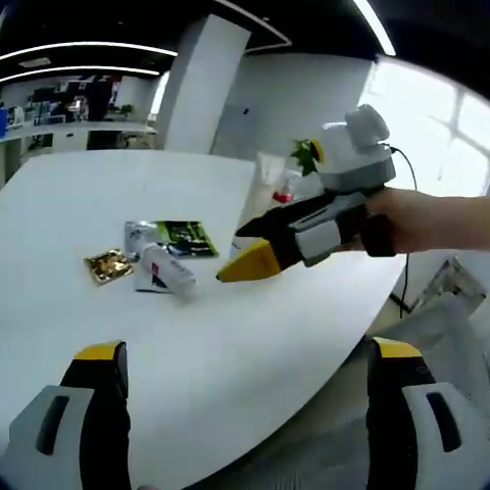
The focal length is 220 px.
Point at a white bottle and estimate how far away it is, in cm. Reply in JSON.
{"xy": [157, 260], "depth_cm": 27.1}
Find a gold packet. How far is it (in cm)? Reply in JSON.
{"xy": [108, 265], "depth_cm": 27.0}
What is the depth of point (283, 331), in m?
0.27
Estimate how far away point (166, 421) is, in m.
0.14
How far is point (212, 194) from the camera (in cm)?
62.4
